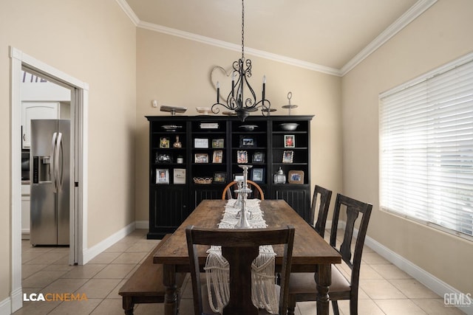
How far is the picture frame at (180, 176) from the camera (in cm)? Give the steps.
Opposite edges: (179, 168), (179, 184)
True size ~ 27.1 cm
Size in the image = 184 - 168 = 16 px
Focal length ~ 250 px
Depth = focal length * true size / size in the image = 250 * 27.1 / 16 = 423.4 cm
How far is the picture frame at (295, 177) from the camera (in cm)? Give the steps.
Opposite edges: (288, 177), (304, 177)
True size ~ 27.5 cm
Size in the image = 304 - 288 = 16 px
Depth = focal length * true size / size in the image = 250 * 27.5 / 16 = 429.7 cm
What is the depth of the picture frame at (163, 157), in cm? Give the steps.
Opposite edges: (155, 158), (171, 158)
True size ~ 28.0 cm
Size in the image = 171 - 155 = 16 px
Depth = focal length * true size / size in the image = 250 * 28.0 / 16 = 437.5 cm
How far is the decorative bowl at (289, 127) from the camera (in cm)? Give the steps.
Opposite edges: (280, 125), (299, 125)
True size ~ 31.4 cm
Size in the image = 299 - 280 = 19 px
Depth = focal length * true size / size in the image = 250 * 31.4 / 19 = 413.2 cm
